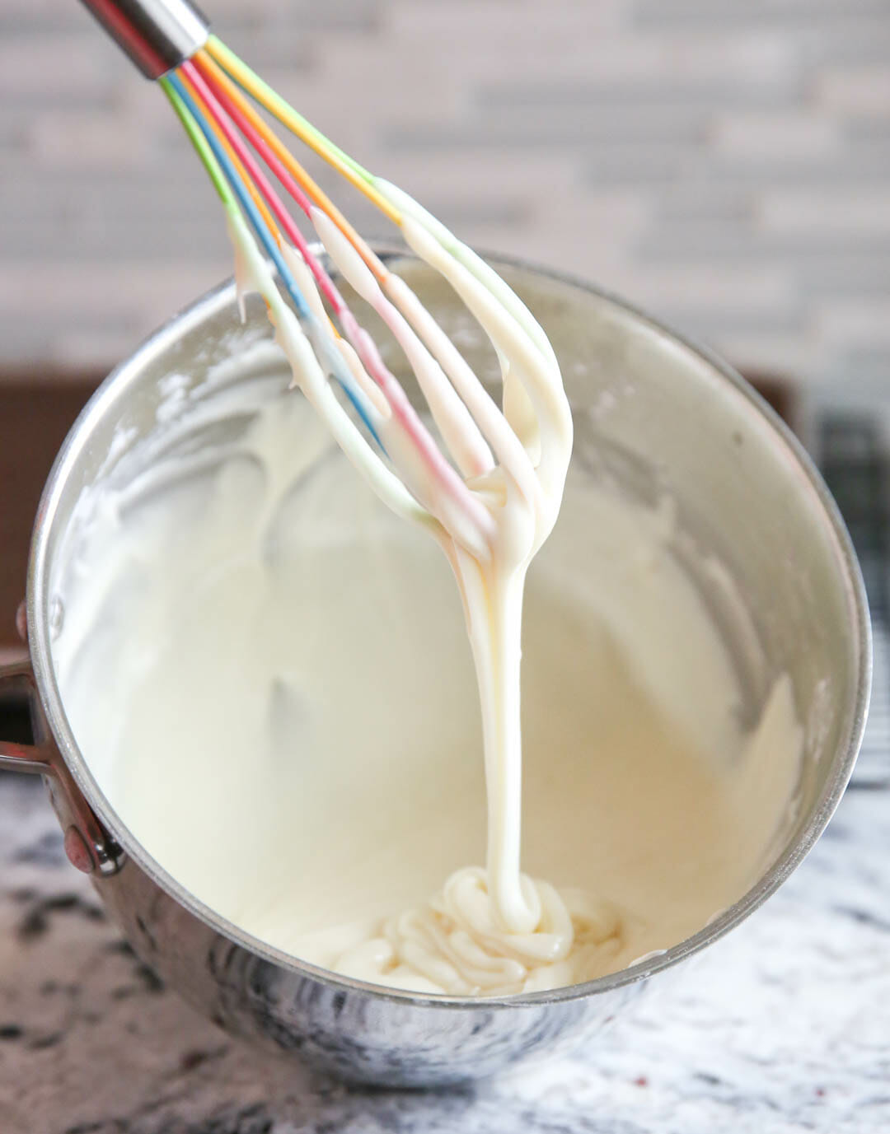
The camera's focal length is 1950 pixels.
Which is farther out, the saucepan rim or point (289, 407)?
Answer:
point (289, 407)
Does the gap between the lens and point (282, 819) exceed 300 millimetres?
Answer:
Yes
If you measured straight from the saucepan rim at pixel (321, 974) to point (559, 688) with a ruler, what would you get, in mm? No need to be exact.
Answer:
188
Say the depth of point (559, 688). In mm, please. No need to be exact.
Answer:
593
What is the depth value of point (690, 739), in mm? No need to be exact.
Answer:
568
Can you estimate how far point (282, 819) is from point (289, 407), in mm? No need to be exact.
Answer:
120
